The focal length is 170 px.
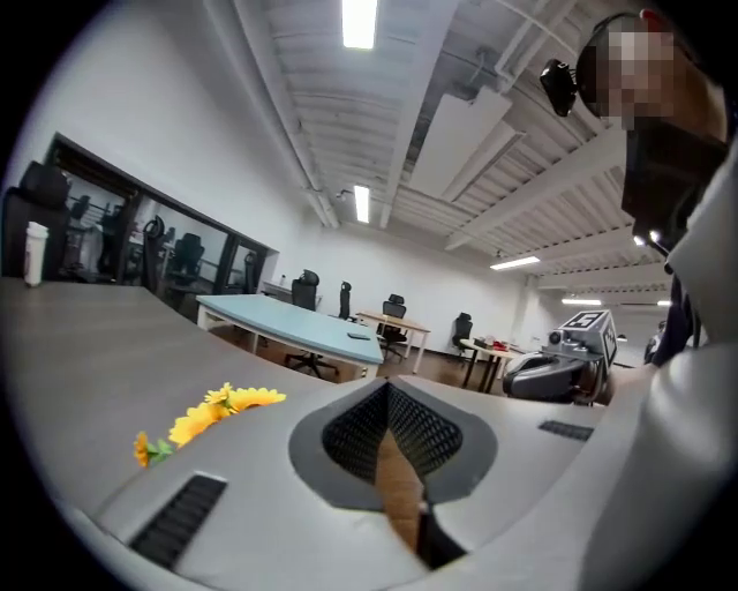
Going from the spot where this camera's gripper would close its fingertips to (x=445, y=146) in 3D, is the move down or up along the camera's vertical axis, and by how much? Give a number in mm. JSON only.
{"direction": "up", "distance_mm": 1429}

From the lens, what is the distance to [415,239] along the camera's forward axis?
13.625 ft

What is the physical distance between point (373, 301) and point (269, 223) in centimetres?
266.0

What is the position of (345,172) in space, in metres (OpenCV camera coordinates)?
(-0.652, -2.013, 2.666)

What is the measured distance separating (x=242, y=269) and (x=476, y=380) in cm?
474.0

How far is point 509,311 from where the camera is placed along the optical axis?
14.455 feet

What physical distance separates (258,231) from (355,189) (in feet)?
5.44

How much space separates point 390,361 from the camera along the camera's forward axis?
9.433 ft

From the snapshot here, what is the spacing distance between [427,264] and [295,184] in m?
3.37

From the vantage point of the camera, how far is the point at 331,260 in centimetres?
394.4

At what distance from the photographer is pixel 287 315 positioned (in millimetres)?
1166

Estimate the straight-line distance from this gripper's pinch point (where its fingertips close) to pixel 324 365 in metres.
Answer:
2.09

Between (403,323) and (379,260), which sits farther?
(379,260)

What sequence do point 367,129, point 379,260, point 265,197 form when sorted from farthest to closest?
1. point 379,260
2. point 265,197
3. point 367,129

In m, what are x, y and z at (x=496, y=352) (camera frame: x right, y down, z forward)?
(1.565, 0.891, 2.071)

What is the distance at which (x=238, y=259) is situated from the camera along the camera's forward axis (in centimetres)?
240.5

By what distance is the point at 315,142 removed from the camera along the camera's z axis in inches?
79.47

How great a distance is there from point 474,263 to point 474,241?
0.67 meters

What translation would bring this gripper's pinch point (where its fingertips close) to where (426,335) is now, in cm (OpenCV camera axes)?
(69.1, 70.9, 259.9)

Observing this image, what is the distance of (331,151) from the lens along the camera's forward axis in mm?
2192

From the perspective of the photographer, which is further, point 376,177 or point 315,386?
point 376,177

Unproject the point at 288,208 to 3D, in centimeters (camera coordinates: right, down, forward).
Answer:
(-182.6, -155.6, 296.9)

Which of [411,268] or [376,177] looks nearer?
[376,177]

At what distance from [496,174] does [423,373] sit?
3131 mm

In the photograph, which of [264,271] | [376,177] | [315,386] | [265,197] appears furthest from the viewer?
[264,271]

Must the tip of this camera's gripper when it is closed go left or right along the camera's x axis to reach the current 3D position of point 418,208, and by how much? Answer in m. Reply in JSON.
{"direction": "right", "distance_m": 0.693}

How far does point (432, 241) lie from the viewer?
418.9 cm
